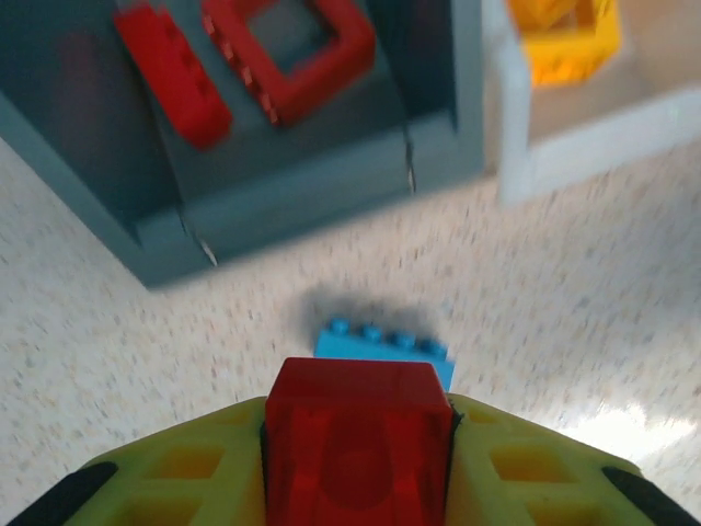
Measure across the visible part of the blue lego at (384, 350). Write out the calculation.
Actual size ≈ 6.5 cm
Edge pixels: (319, 334), (454, 368)
Size in pixels = sqrt((454 - 319)^2 + (368 - 334)^2) = 139 px
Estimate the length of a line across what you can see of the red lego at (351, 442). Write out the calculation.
Actual size ≈ 3.0 cm
Edge pixels: (266, 442), (451, 442)
Size in pixels = 451 - 266 = 185 px
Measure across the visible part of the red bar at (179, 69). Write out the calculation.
Actual size ≈ 2.8 cm
Edge pixels: (149, 88), (199, 58)
Size in pixels = sqrt((199 - 149)^2 + (88 - 58)^2) = 58 px
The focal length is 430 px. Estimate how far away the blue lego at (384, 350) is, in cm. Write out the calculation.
Distance = focal length * actual size / size in pixels = 430 * 6.5 / 139 = 20.1 cm
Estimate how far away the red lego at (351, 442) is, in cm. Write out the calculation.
Distance = focal length * actual size / size in pixels = 430 * 3.0 / 185 = 7.0 cm
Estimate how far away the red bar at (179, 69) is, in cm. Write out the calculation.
Distance = focal length * actual size / size in pixels = 430 * 2.8 / 58 = 20.8 cm
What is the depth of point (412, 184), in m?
0.177
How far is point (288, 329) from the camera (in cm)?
22.6
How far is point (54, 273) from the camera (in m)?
0.230
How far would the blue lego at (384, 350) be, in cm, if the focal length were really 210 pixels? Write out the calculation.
Distance = focal length * actual size / size in pixels = 210 * 6.5 / 139 = 9.8 cm
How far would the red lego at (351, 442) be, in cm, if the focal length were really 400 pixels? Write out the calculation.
Distance = focal length * actual size / size in pixels = 400 * 3.0 / 185 = 6.5 cm
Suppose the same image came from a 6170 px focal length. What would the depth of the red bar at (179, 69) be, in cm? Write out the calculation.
Distance = focal length * actual size / size in pixels = 6170 * 2.8 / 58 = 297.9 cm
